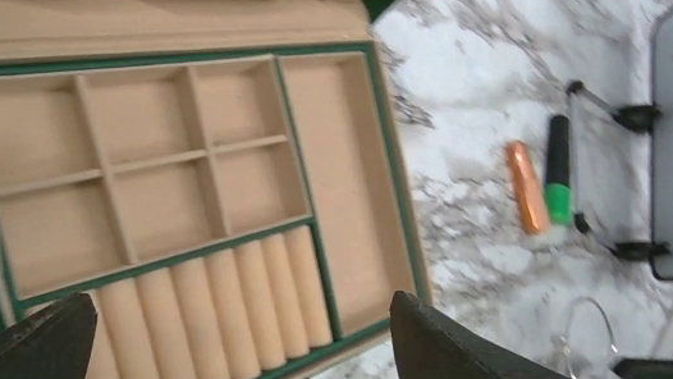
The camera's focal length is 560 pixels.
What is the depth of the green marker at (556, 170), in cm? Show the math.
Physical size ≈ 10.6 cm
Endpoints: (555, 115), (558, 223)
Size in the image = √((558 - 555)² + (223 - 115)²) = 108 px
Depth = focal length · physical size / size in the image = 560 · 10.6 / 108 = 55.0 cm
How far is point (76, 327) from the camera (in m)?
0.134
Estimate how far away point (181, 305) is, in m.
0.245
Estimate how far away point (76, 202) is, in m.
0.228
